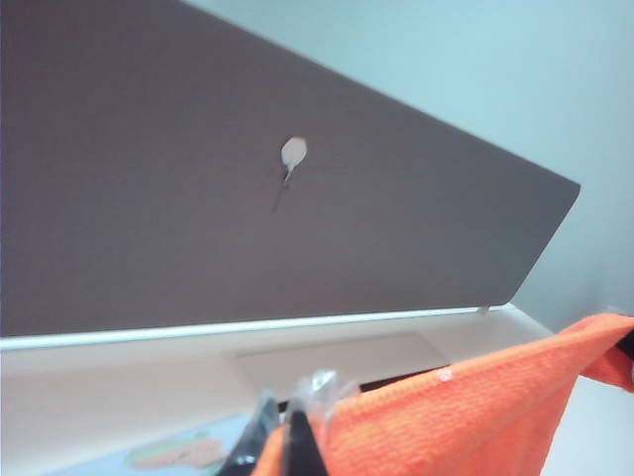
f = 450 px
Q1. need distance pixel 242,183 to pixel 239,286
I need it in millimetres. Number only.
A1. 134

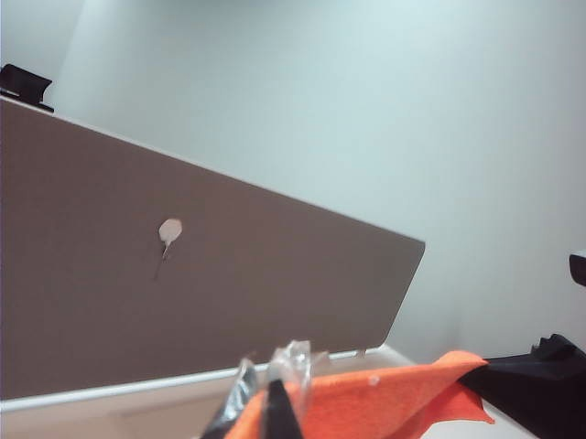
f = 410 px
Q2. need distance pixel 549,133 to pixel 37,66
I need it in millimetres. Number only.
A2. 3003

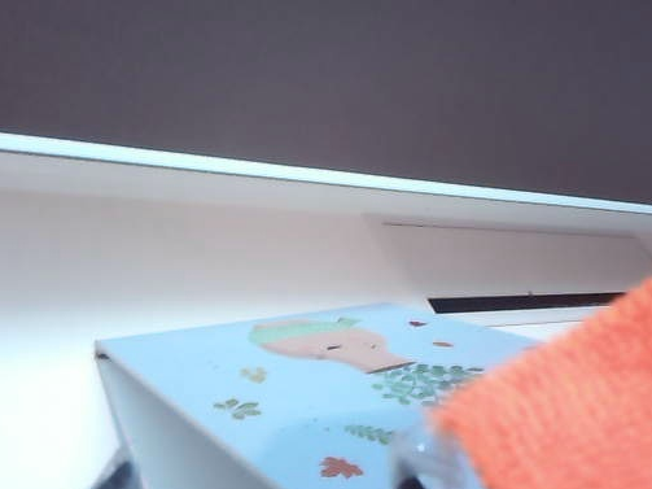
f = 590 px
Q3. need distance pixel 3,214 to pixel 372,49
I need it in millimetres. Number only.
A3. 243

